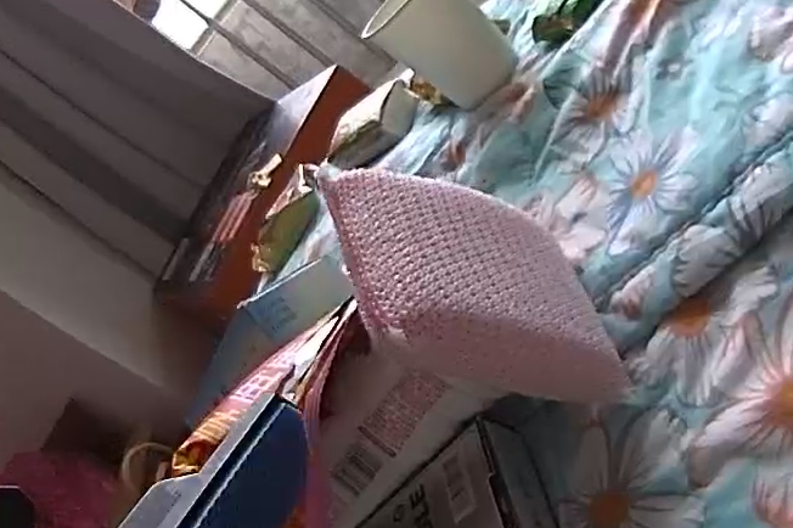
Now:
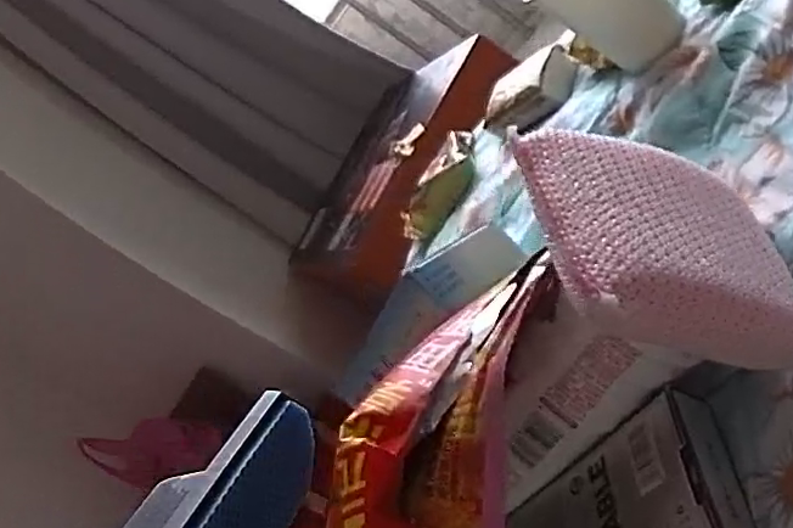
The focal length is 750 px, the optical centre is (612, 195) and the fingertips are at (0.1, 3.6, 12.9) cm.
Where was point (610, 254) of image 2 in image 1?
[400, 291]
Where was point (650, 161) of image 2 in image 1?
[452, 199]
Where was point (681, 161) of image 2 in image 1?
[486, 199]
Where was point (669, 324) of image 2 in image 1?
[462, 358]
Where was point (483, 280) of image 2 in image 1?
[312, 314]
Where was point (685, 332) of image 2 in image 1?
[481, 366]
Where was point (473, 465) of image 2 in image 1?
[301, 493]
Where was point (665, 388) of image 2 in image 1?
[476, 419]
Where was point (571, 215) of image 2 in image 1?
[368, 254]
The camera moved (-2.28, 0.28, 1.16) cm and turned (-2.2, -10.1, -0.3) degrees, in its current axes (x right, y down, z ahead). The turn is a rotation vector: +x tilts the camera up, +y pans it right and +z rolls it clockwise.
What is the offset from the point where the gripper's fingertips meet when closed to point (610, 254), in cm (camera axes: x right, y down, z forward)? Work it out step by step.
In image 1: (400, 291)
Lens distortion: too large to triangulate
Estimated depth ~ 20.3 cm
Right of the camera = (x - centre x) * depth / focal length = (610 - 612) * 20.3 / 750 = -0.1 cm
Down from the camera = (y - centre y) * depth / focal length = (254 - 195) * 20.3 / 750 = 1.6 cm
From the fingertips = (right, down, depth) - fingertips = (-0.1, 1.6, 20.3) - (0.1, 3.6, 12.9) = (-0.2, -2.0, 7.4) cm
If I closed now, would that point be between the fingertips? no
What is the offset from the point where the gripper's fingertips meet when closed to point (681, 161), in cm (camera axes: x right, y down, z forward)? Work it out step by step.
In image 1: (486, 199)
Lens distortion: small
With the camera's turn undone = (486, 199) rotated by (2.2, 10.1, 0.3) degrees = (619, 170)
Parallax in x = 619 - 681 = -62 px
Pixels from centre = 619 - 612 = 7 px
Depth = (focal length * move right - pixels from centre * move ahead) / parallax = (750 * (-2.28) - 7 * 1.16) / (-62) = (-1710 - 8.12) / (-62) = -1718.12 / (-62) = 27.7 cm
Right of the camera = (x - centre x) * depth / focal length = (681 - 612) * 27.7 / 750 = 2.5 cm
Down from the camera = (y - centre y) * depth / focal length = (161 - 195) * 27.7 / 750 = -1.3 cm
From the fingertips = (right, down, depth) - fingertips = (2.5, -1.3, 27.7) - (0.1, 3.6, 12.9) = (2.4, -4.9, 14.8) cm
If I closed now, would that point be between the fingertips? no
